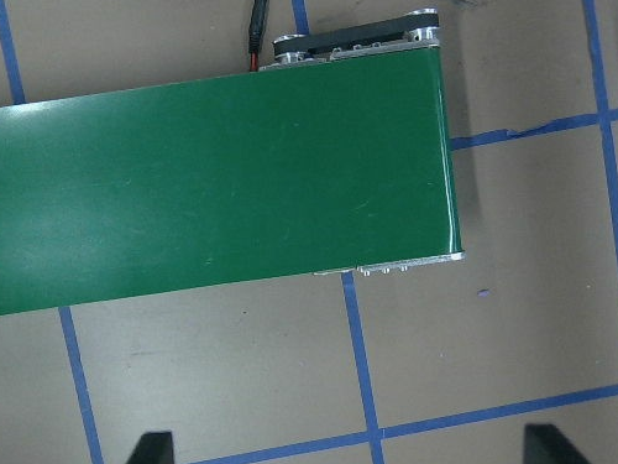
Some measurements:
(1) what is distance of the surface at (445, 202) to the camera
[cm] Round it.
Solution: 42 cm.
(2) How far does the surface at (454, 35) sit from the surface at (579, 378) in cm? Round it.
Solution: 32 cm.
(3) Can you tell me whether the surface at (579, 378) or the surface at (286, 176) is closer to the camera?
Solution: The surface at (286, 176).
